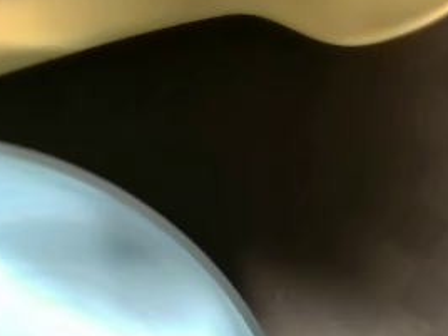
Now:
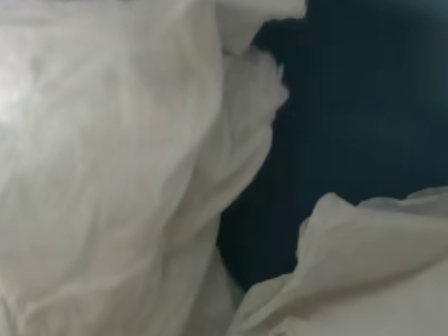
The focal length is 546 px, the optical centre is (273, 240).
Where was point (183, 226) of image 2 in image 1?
out of view
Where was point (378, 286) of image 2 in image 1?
out of view
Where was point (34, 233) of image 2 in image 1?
out of view
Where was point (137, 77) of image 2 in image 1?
out of view
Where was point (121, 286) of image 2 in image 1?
out of view
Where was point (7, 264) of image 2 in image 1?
out of view
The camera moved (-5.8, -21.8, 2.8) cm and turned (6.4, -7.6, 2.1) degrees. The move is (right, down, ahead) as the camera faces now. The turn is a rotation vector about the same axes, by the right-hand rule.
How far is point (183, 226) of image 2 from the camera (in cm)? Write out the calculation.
Match in image 1: out of view, so can't triangulate
Depth ≈ 10.2 cm
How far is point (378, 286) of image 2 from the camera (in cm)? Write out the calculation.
Match in image 1: out of view, so can't triangulate
Depth ≈ 9.6 cm
